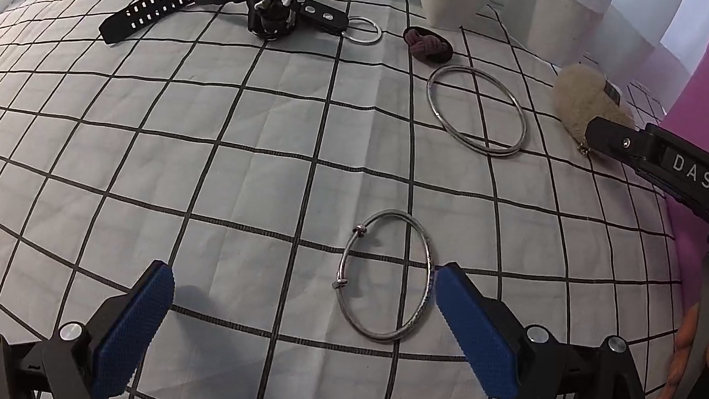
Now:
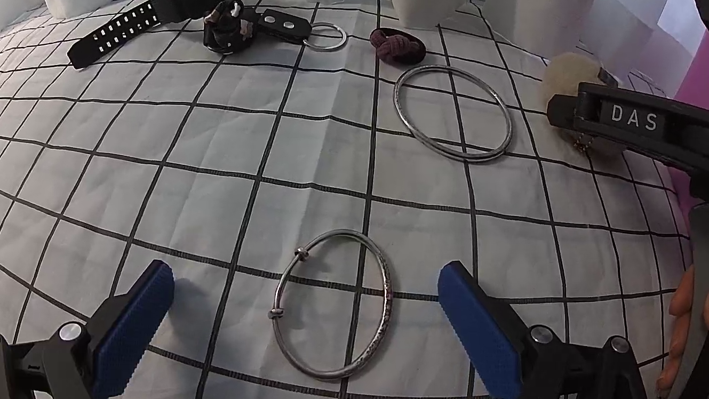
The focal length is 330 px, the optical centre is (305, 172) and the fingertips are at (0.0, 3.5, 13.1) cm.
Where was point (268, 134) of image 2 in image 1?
[319, 120]
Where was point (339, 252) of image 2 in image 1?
[389, 229]
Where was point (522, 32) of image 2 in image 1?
[536, 40]
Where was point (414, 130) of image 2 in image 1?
[446, 124]
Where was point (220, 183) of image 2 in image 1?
[279, 163]
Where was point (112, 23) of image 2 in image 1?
[145, 0]
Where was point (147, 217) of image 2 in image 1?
[205, 193]
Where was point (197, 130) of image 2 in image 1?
[250, 113]
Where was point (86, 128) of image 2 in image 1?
[127, 105]
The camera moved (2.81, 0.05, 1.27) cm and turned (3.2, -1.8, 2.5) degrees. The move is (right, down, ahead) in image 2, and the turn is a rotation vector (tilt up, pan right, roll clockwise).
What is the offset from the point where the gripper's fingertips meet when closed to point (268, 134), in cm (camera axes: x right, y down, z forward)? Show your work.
Same point in image 1: (319, 120)
Lens distortion: small
With the camera's turn undone = (319, 120) rotated by (-3.2, 1.8, -2.5) degrees = (327, 138)
Shift in x = 327 - 268 = 59 px
Pixels from centre = 327 - 305 = 22 px
Depth = (focal length × move right - pixels from centre × move ahead) / shift = (330 × 2.81 - 22 × 1.27) / 59 = (927.3 - 27.94) / 59 = 899.36 / 59 = 15.2 cm
Right of the camera = (x - centre x) × depth / focal length = (268 - 305) × 15.2 / 330 = -1.7 cm
Down from the camera = (y - centre y) × depth / focal length = (134 - 172) × 15.2 / 330 = -1.8 cm
From the fingertips = (right, down, depth) - fingertips = (-1.7, -1.8, 15.2) - (0.0, 3.5, 13.1) = (-1.7, -5.3, 2.1) cm
If I closed now, would that point be between the fingertips? no
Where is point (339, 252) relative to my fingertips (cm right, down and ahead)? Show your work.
Same point in image 1: (389, 229)
Lens distortion: small
With the camera's turn undone = (389, 229) rotated by (-3.2, 1.8, -2.5) degrees = (404, 245)
Shift in x = 404 - 339 = 65 px
Pixels from centre = 404 - 305 = 99 px
Depth = (focal length × move right - pixels from centre × move ahead) / shift = (330 × 2.81 - 99 × 1.27) / 65 = (927.3 - 125.73) / 65 = 801.57 / 65 = 12.3 cm
Right of the camera = (x - centre x) × depth / focal length = (339 - 305) × 12.3 / 330 = 1.3 cm
Down from the camera = (y - centre y) × depth / focal length = (252 - 172) × 12.3 / 330 = 3.0 cm
From the fingertips = (right, down, depth) - fingertips = (1.3, 3.0, 12.3) - (0.0, 3.5, 13.1) = (1.3, -0.5, -0.8) cm
If I closed now, would that point be between the fingertips? yes
